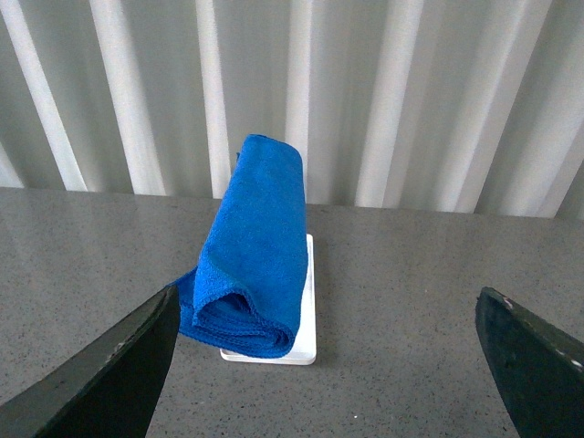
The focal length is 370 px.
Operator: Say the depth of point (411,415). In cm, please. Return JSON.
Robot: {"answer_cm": 35.5}
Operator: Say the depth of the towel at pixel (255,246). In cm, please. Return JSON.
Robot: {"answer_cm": 33.3}
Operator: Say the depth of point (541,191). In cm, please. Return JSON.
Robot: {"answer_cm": 67.4}
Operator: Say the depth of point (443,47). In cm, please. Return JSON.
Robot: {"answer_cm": 57.7}
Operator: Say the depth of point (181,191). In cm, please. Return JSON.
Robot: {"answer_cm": 74.8}
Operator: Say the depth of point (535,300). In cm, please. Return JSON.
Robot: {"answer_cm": 50.5}
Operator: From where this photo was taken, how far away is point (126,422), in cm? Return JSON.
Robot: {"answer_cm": 7.5}
